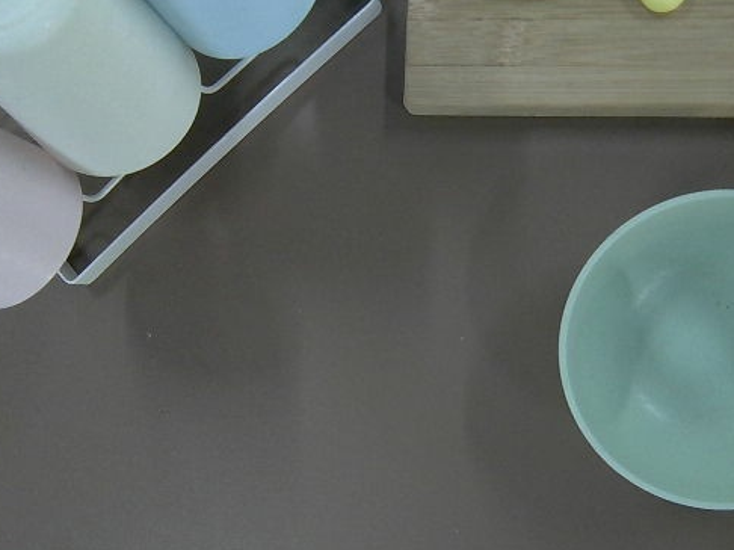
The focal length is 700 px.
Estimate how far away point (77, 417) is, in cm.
40.9
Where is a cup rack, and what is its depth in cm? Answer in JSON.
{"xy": [243, 91], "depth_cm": 38.0}
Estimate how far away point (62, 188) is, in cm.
29.6
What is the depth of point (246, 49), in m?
0.29
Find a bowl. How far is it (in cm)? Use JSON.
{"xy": [727, 351], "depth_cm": 35.1}
